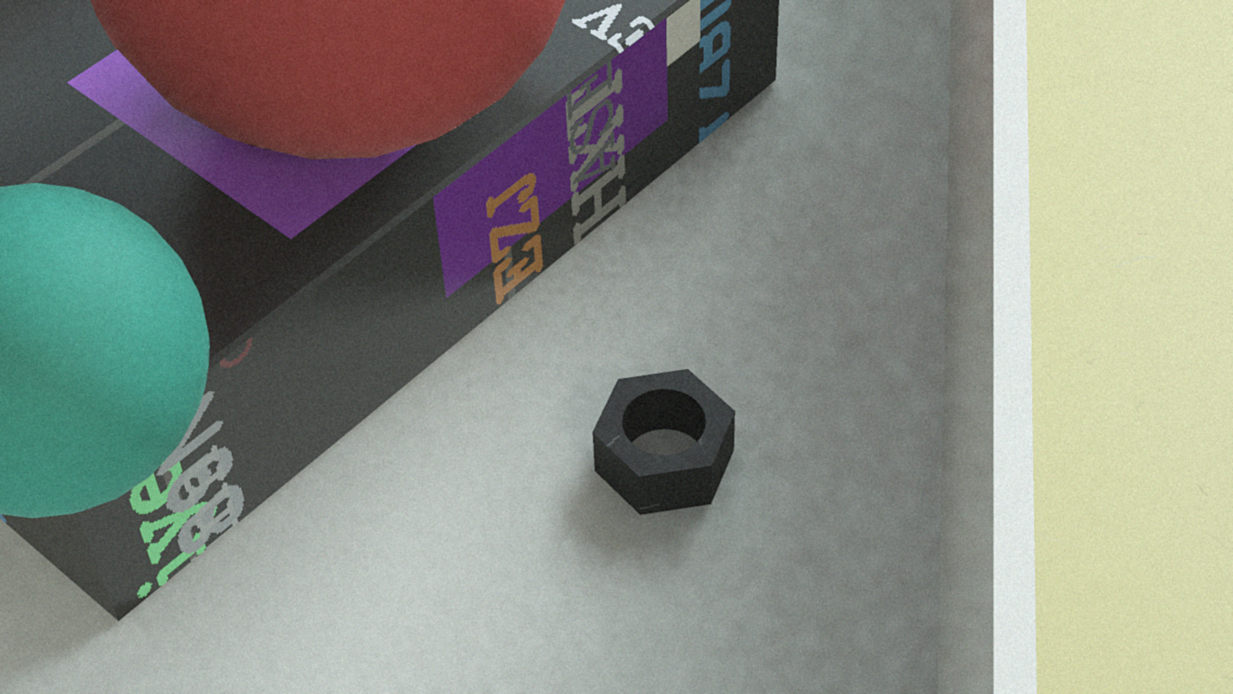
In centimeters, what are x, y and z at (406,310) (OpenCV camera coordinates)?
(-3.3, -0.6, 32.5)

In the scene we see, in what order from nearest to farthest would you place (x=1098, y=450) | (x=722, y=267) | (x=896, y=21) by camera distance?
(x=1098, y=450)
(x=722, y=267)
(x=896, y=21)

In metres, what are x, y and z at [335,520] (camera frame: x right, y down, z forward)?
(-0.043, 0.027, 0.320)

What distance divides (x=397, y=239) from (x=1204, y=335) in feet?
0.440

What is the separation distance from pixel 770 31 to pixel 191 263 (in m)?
0.118

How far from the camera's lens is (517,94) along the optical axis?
0.327 m

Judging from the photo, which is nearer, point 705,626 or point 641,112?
point 705,626

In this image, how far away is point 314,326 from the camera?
308 millimetres

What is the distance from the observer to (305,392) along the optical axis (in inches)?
12.39

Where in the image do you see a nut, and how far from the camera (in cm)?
(664, 411), 32.6 cm

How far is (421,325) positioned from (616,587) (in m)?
0.054

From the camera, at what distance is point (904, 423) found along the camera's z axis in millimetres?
329

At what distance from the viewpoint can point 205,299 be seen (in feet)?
0.988

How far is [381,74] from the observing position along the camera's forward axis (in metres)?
0.277

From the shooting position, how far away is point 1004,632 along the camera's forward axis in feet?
0.720

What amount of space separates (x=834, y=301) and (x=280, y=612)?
0.105 m

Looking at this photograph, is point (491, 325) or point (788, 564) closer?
point (788, 564)

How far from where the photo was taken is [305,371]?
312 mm
